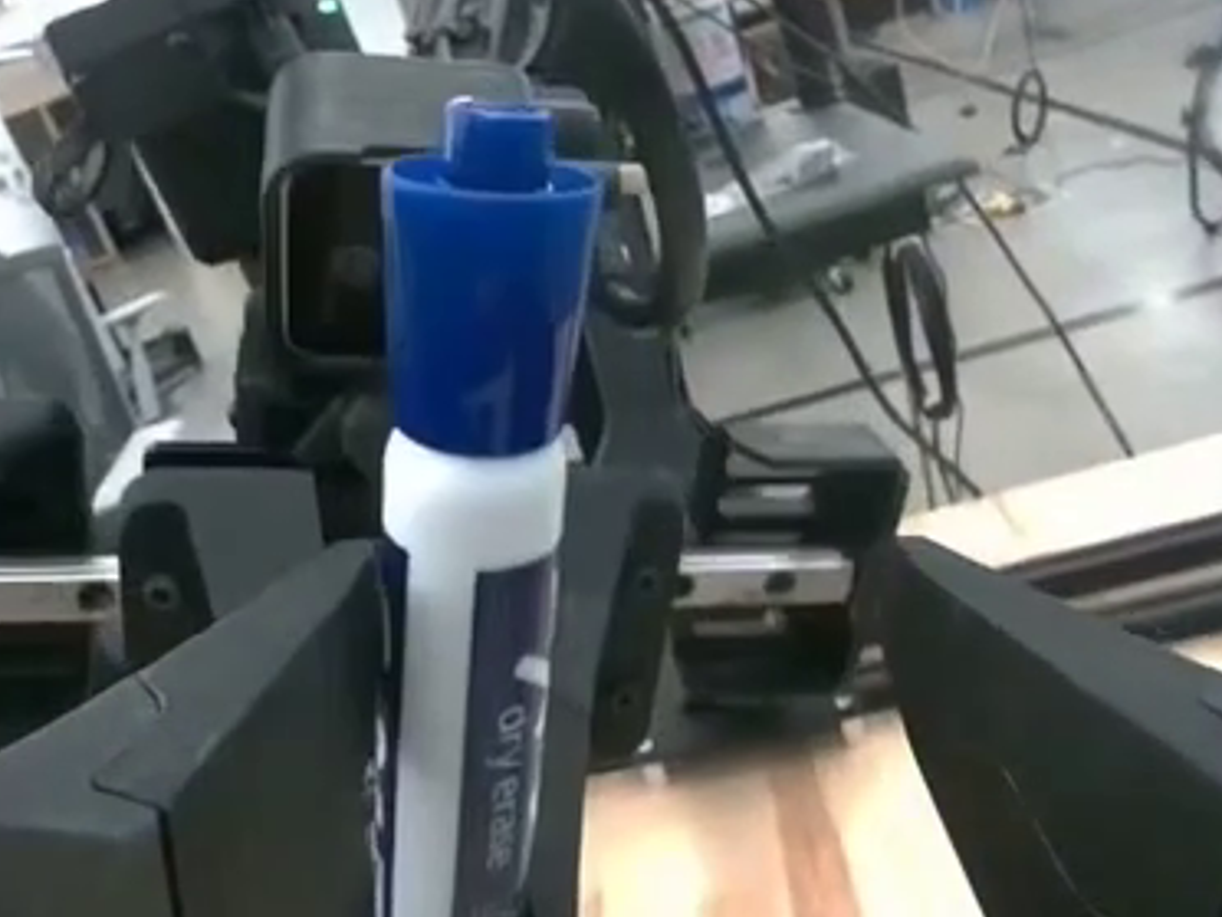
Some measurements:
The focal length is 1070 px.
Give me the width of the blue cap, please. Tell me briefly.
The estimated width of the blue cap is 0.017 meters.
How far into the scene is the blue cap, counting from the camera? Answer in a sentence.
As far as I can tell, the blue cap is 0.087 meters from the camera.
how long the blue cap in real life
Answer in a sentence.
The longest side of the blue cap is approximately 0.030 meters.
